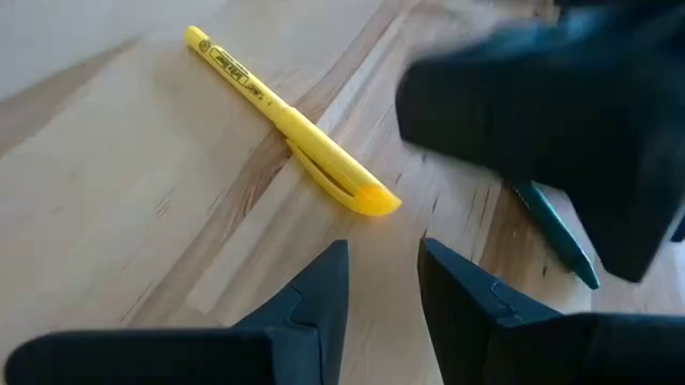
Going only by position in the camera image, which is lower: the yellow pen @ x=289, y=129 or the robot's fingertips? the robot's fingertips
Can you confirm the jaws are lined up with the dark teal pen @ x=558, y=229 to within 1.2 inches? no
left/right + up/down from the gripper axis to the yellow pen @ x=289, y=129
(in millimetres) 35 millimetres left; 30 millimetres up
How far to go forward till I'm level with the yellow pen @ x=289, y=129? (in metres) approximately 0.050 metres
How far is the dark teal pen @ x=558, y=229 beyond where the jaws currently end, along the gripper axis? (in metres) approximately 0.033 metres
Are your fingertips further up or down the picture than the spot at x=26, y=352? up
